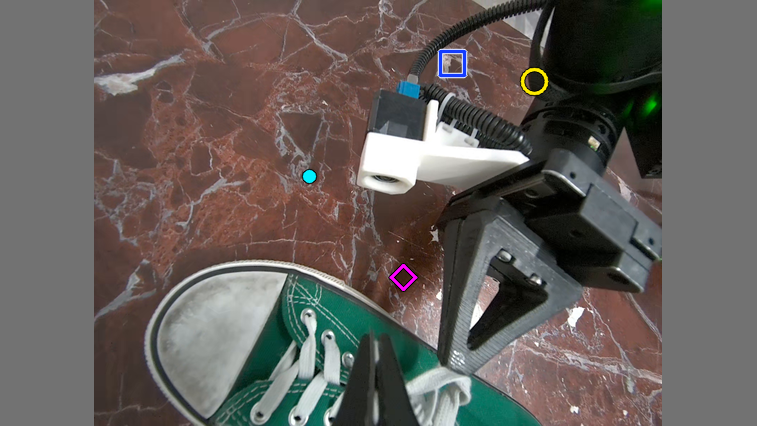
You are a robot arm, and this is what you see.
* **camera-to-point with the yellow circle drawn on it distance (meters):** 0.151
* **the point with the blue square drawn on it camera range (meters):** 0.326
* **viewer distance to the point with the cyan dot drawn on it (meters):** 0.212
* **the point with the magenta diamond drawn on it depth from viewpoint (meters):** 0.202
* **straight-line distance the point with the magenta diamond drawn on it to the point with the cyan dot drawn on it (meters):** 0.115
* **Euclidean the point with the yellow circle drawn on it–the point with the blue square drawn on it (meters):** 0.209
